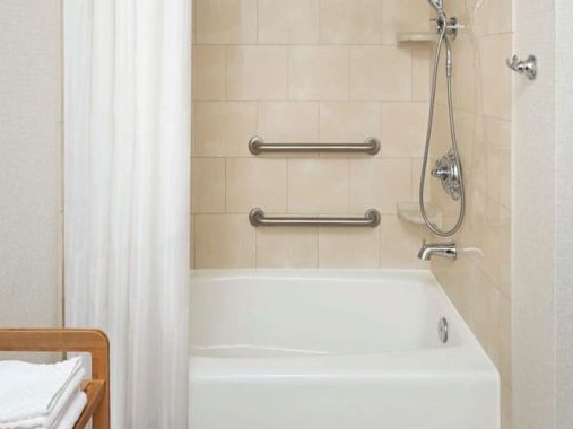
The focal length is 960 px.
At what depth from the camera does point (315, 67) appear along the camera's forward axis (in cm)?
352

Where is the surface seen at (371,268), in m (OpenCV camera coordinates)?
(0.32, 0.20, 3.59)

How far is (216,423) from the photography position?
7.97 ft

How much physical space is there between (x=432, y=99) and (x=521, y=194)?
0.96 m

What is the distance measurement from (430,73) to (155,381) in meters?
1.66

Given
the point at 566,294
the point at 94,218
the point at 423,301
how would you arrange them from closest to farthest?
the point at 566,294 < the point at 94,218 < the point at 423,301

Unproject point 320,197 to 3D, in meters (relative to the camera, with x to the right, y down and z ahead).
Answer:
(0.13, -0.06, 3.56)

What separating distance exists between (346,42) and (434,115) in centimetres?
42

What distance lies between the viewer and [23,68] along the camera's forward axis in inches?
81.8

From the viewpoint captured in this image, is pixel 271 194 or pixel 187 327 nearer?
pixel 187 327

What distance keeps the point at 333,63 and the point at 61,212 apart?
147cm

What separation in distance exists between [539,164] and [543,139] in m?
0.06

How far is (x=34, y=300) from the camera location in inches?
86.3

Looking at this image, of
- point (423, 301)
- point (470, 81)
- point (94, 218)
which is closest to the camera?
point (94, 218)

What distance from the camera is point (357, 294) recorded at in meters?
3.46

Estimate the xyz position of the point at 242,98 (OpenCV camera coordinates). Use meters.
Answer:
(-0.16, -0.42, 3.53)

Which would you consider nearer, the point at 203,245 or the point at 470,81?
the point at 470,81

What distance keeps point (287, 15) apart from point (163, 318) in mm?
1530

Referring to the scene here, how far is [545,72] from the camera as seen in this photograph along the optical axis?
2.01 m

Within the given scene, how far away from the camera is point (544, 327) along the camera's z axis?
204 centimetres

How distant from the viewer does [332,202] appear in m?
3.57

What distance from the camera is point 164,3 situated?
234 centimetres

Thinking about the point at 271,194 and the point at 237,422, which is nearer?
the point at 237,422
